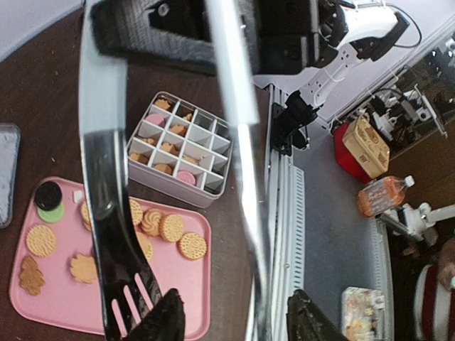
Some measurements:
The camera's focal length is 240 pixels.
For the fingers to line up with the tray seen at <206, 141>, the hand should shift 5.9 centimetres left.
The Euclidean distance from the gripper fingertips to the golden cookie seen at <41, 241> is 32.5 centimetres.
Projected onto the approach axis, the distance from the fingertips to the tray seen at <206, 141> comes to 39.7 centimetres.
